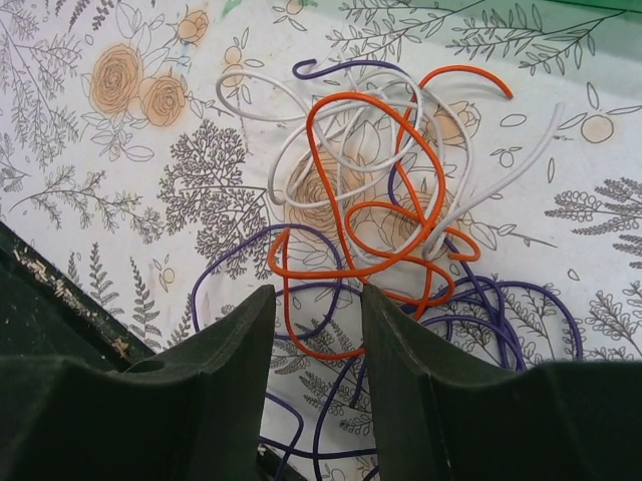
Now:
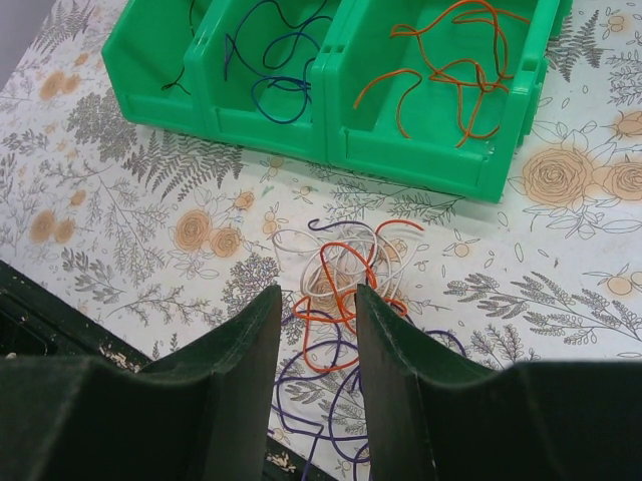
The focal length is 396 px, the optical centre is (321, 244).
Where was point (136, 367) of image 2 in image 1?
[59, 282]
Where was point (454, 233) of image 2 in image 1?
[587, 94]
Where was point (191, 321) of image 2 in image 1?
[116, 226]
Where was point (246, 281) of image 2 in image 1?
[194, 168]
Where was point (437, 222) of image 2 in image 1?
[552, 69]
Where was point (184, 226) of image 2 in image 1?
[103, 74]
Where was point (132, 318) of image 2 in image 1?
[41, 215]
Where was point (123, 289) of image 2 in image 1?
[27, 171]
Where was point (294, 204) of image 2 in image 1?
[275, 33]
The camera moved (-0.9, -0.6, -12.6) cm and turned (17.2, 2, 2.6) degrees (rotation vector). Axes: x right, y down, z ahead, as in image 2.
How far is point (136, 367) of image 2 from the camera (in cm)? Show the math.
In image 1: (59, 282)
Lens distortion: small
Without the rotation = (59, 282) rotated by (-17.2, -2, -2.6) degrees = (20, 426)
Shift in x = 20 − 136 = -116 px
Pixels from centre = 20 − 321 = -301 px
Depth = (focal length × move right − pixels from centre × move ahead) ÷ shift = (396 × (-0.9) − (-301) × (-12.6)) ÷ (-116) = (-356.4 − 3792.6) ÷ (-116) = -4149 ÷ (-116) = 35.8 cm
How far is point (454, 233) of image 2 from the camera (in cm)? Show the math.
In image 1: (587, 94)
Lens distortion: small
Without the rotation = (587, 94) rotated by (-17.2, -2, -2.6) degrees = (547, 211)
Shift in x = 547 − 454 = 93 px
Pixels from centre = 547 − 321 = 226 px
Depth = (focal length × move right − pixels from centre × move ahead) ÷ shift = (396 × (-0.9) − 226 × (-12.6)) ÷ 93 = (-356.4 − (-2847.6)) ÷ 93 = 2491.2 ÷ 93 = 26.8 cm
